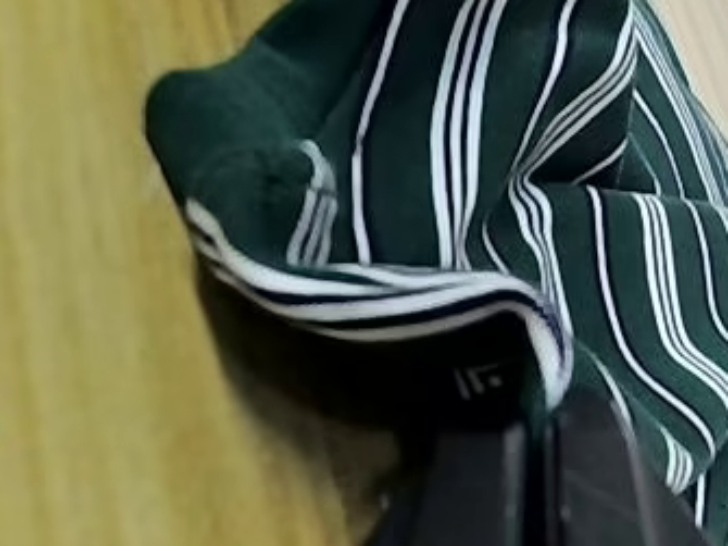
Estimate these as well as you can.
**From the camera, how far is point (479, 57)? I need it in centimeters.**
12.8 centimetres

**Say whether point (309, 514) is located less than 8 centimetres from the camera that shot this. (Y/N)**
N

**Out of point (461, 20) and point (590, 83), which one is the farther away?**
point (590, 83)

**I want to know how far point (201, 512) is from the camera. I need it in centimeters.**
9.4 centimetres

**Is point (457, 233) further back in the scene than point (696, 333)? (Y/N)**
N

